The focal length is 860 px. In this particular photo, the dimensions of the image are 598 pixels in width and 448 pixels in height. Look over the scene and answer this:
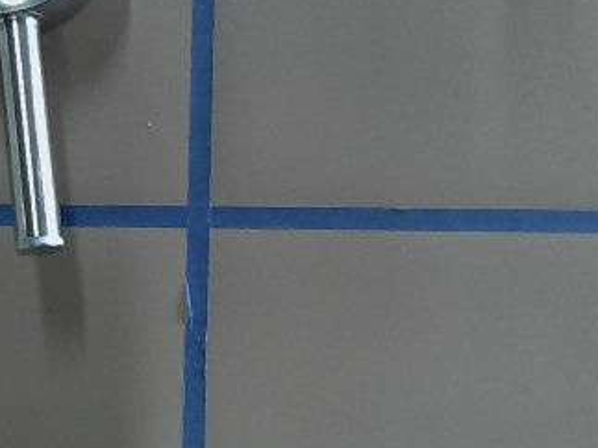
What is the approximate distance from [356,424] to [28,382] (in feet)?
0.477

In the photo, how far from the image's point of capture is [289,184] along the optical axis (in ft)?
1.252

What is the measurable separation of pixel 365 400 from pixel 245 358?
55mm

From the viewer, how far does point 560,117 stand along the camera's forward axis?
393mm

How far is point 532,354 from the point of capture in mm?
384

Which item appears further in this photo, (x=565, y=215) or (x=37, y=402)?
(x=565, y=215)

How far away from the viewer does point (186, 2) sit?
1.262 feet

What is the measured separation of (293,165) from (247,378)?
0.096 metres

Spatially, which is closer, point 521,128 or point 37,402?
point 37,402

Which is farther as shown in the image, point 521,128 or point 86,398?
point 521,128

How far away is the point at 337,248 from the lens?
1.250ft

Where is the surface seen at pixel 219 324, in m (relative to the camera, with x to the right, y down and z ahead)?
(-0.035, 0.044, 0.375)

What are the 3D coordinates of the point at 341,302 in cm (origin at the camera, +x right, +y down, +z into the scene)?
(1.8, 3.5, 37.9)

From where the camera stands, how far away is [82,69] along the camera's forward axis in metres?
0.379

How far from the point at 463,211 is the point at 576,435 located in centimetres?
10.8

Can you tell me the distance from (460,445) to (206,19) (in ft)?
0.714

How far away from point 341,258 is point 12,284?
147mm

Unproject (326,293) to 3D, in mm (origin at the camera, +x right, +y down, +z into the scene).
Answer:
(12, 31, 379)

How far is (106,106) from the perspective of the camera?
0.378 metres

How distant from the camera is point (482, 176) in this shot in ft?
1.273

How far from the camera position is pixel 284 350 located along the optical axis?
376 millimetres
